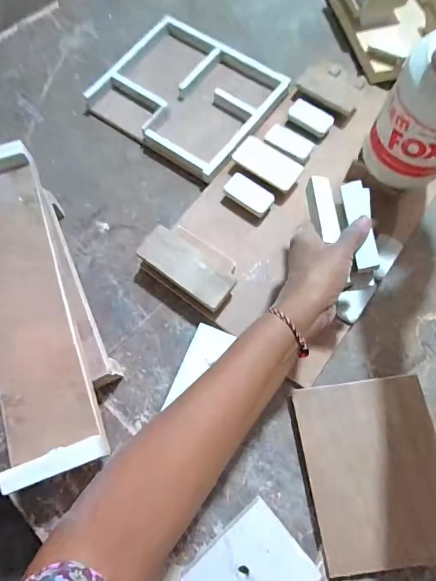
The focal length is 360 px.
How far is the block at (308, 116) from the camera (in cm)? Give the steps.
Edge pixels: (290, 106), (329, 130)
True size ≈ 6.1 cm
Apparent size = sqrt((329 - 290)^2 + (130 - 106)^2) = 46 px
Distance from the camera = focal length * true size / apparent size = 360 * 6.1 / 46 = 47.7 cm
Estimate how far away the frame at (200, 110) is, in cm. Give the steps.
Edge pixels: (123, 55), (252, 134)
True size ≈ 21.0 cm
Apparent size = sqrt((252 - 123)^2 + (134 - 55)^2) = 151 px
Distance from the camera = focal length * true size / apparent size = 360 * 21.0 / 151 = 50.1 cm
